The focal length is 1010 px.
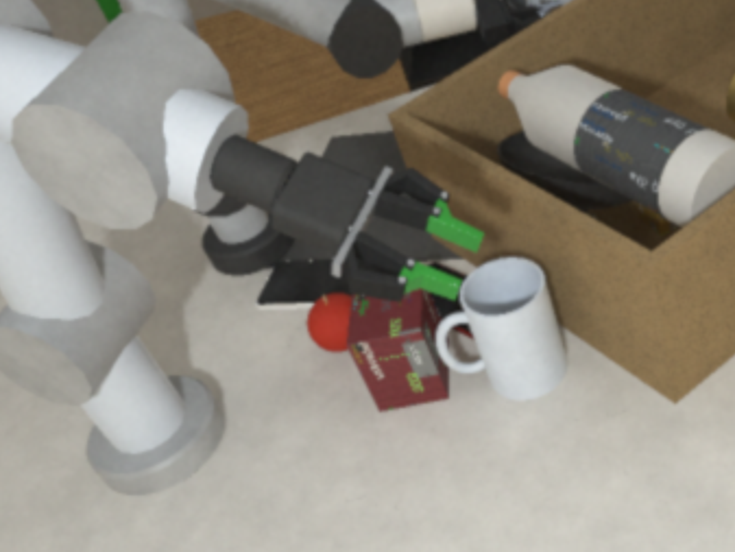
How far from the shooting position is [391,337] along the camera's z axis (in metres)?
0.943

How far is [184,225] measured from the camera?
4.553 feet

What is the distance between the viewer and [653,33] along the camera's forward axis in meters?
1.226

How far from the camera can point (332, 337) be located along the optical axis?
3.491 ft

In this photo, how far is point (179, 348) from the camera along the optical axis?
47.08 inches

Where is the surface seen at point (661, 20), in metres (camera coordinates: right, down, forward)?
(0.359, -0.313, 1.225)

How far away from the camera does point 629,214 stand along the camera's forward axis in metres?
1.108

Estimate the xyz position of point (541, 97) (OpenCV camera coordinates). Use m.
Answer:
(0.171, -0.175, 0.993)

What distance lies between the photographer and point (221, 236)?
1.256 meters

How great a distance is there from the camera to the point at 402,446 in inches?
38.16

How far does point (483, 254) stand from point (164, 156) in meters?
0.464

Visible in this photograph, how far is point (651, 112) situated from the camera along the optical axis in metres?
0.908

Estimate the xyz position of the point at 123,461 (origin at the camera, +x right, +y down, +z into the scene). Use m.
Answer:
(-0.237, 0.183, 1.030)
